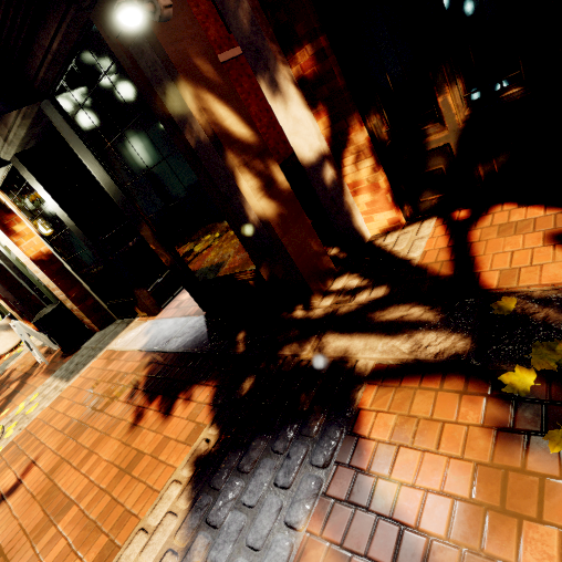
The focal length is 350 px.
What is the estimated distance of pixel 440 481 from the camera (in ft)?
5.55

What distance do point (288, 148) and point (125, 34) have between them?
10340 mm

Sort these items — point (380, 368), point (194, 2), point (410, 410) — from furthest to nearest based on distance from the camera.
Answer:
1. point (194, 2)
2. point (380, 368)
3. point (410, 410)

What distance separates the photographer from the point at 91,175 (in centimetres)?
554

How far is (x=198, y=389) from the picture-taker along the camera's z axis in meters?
3.47

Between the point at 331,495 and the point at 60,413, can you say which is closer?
the point at 331,495

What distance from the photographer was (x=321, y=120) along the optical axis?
3585mm

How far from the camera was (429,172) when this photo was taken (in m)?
3.58

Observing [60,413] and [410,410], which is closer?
[410,410]

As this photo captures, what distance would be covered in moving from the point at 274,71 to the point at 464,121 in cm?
177

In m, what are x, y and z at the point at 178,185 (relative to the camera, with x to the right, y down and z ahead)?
(-1.04, -0.97, 3.61)

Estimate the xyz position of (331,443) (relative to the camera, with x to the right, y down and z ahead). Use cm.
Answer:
(31, 99, 215)

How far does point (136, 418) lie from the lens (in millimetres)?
3638

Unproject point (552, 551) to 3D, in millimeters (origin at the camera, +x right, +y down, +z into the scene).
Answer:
(1010, 1006, 1307)

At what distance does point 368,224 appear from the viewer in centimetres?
409

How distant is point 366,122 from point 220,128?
149 cm

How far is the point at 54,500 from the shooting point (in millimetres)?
3232

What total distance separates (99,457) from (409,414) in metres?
3.03

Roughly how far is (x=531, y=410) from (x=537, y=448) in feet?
0.65

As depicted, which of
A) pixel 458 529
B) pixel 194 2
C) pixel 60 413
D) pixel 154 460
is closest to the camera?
pixel 458 529

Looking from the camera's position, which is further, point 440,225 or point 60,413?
point 60,413

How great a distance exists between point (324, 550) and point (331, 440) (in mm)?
570

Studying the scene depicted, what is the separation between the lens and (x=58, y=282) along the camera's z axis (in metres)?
6.60
